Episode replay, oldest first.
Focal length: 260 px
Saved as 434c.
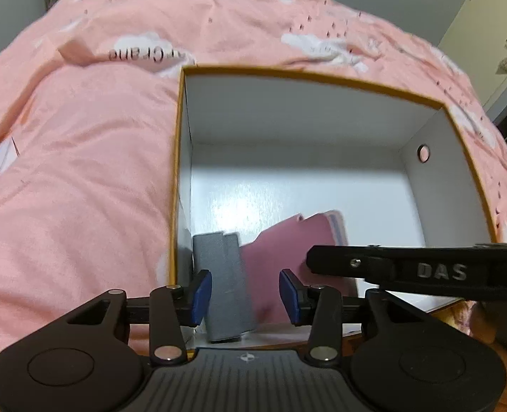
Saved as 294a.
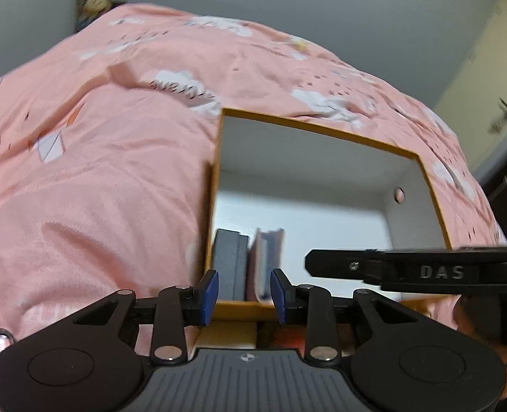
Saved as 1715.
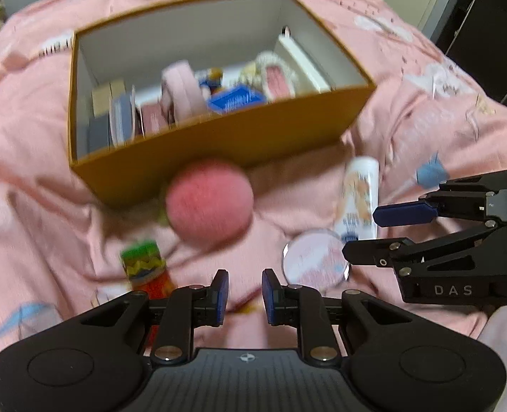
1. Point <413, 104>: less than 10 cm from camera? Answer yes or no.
no
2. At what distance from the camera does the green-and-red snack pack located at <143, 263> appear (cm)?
approx. 20.3 cm
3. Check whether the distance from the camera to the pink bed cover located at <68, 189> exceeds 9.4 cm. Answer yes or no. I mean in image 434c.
yes
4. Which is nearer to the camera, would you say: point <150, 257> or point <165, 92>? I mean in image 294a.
point <150, 257>
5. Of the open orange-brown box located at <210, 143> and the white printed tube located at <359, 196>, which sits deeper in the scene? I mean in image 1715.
the white printed tube
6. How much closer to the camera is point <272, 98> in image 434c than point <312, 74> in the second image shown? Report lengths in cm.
40.8 cm
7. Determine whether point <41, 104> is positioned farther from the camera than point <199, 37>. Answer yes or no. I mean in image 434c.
no
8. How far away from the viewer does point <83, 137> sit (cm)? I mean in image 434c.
approx. 18.7 cm
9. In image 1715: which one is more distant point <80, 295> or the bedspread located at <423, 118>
the bedspread located at <423, 118>
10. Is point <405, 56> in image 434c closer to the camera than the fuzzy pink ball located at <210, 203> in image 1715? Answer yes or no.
no
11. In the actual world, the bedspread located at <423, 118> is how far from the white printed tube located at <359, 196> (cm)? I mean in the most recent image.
approx. 11.5 cm
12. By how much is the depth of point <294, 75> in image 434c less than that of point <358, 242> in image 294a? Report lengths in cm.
15.5 cm
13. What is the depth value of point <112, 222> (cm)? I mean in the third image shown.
approx. 23.6 cm
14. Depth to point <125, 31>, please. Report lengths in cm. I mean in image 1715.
approx. 23.6 cm
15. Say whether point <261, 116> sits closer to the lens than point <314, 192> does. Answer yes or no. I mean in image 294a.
yes
